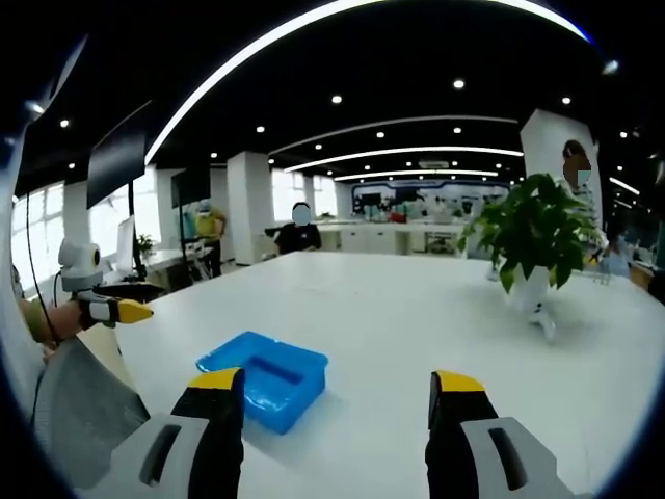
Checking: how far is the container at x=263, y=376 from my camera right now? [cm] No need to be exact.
31

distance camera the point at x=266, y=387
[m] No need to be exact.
0.28

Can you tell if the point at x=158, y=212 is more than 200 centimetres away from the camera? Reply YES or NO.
YES

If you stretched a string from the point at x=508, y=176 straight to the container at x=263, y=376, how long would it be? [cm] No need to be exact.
627

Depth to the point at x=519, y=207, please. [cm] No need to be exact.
34

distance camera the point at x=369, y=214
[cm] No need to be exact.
524

